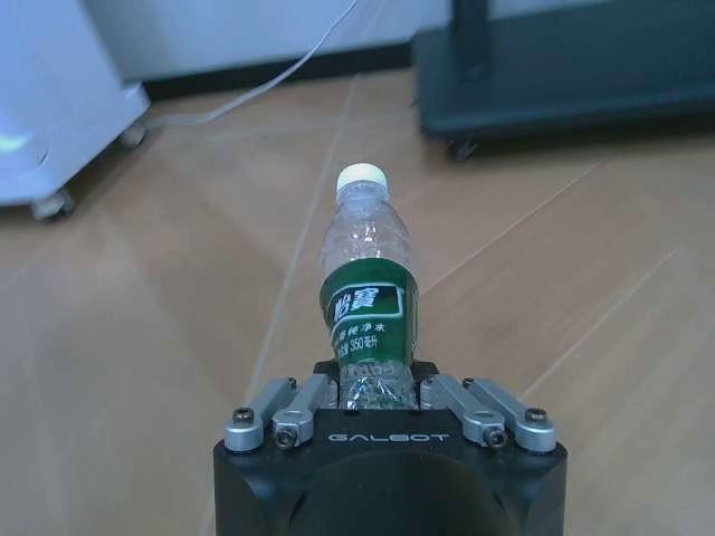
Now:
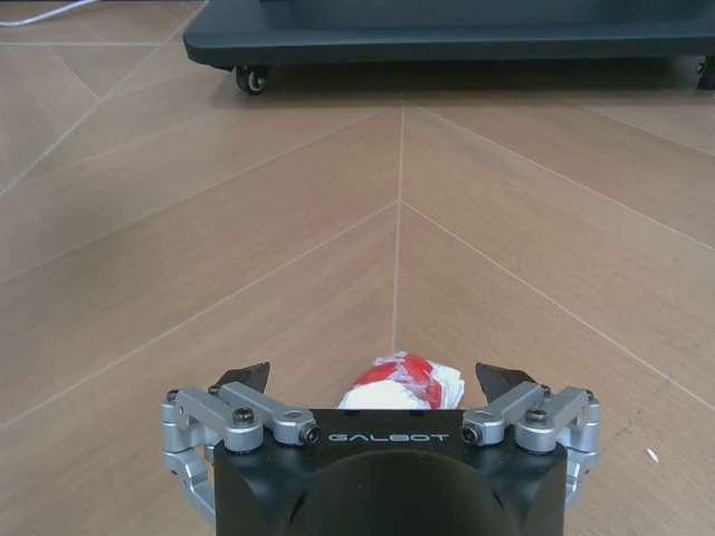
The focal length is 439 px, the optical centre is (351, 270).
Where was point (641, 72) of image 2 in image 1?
out of view
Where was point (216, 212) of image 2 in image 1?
[503, 273]
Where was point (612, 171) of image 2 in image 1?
out of view
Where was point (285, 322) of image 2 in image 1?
[642, 372]
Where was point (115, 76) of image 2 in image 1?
[321, 155]
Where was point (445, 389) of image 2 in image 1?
out of view
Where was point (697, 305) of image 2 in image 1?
out of view
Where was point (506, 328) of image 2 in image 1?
out of view
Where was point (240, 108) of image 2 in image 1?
[460, 174]
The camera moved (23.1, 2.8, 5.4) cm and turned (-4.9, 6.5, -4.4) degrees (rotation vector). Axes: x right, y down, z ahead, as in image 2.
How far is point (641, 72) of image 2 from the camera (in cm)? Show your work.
In image 1: out of view, so can't triangulate
Estimated depth ≈ 55.8 cm
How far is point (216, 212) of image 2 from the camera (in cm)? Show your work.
In image 1: (503, 273)
Lens distortion: small
Without the rotation = (503, 273) rotated by (4.9, -6.5, 4.4) degrees = (450, 245)
Parallax in x = 450 - 216 = 234 px
Pixels from centre = 450 - 351 = 99 px
Depth = (focal length * move right - pixels from centre * move ahead) / parallax = (439 * 23.1 - 99 * 5.4) / 234 = (10140.9 - 534.6) / 234 = 9606.3 / 234 = 41.1 cm
